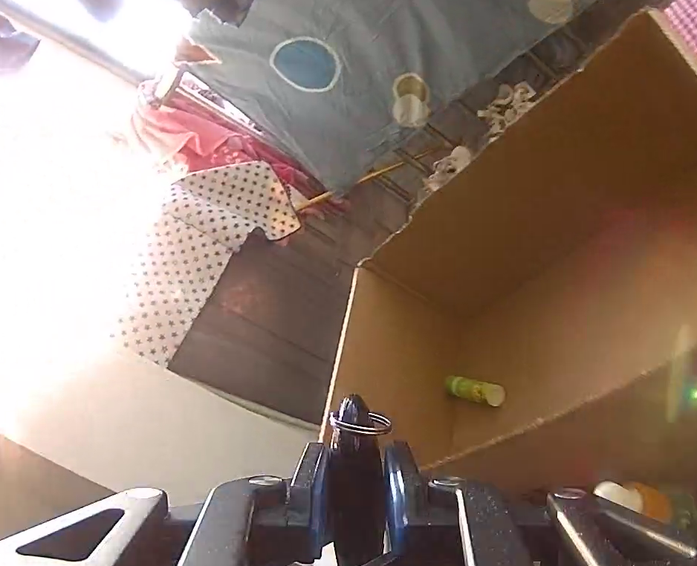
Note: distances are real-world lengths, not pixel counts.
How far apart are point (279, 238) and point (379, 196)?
60.1 centimetres

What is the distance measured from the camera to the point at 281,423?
1.276m

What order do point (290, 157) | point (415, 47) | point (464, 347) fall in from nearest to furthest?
point (464, 347) < point (415, 47) < point (290, 157)

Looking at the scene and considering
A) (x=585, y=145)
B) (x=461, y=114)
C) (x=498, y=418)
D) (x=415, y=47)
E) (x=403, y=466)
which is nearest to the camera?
(x=403, y=466)

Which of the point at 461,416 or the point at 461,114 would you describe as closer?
the point at 461,416

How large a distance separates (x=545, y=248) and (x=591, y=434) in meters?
0.228

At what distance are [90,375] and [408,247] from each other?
81.4 centimetres

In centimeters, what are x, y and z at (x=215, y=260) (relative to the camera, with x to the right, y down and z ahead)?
(-32.5, -5.8, 133.7)

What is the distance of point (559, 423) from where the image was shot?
193 millimetres

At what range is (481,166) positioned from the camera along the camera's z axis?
1.200ft

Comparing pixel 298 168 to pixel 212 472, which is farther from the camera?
pixel 298 168

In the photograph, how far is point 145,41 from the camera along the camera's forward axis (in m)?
2.016

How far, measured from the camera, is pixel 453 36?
149.9 centimetres

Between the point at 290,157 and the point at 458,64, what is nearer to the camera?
the point at 458,64

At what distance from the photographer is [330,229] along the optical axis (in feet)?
6.987

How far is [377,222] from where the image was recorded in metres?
1.932

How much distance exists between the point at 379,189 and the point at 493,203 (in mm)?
1637

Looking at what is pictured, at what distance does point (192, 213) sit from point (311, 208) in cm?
73.6

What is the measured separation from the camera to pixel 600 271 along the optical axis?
0.359m

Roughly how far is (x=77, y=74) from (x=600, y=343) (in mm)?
2351

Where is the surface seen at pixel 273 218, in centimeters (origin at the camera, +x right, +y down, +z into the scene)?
(-20.2, -17.5, 150.3)

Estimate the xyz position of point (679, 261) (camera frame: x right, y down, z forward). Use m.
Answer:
(0.203, -0.017, 0.300)

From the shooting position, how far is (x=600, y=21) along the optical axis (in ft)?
4.543
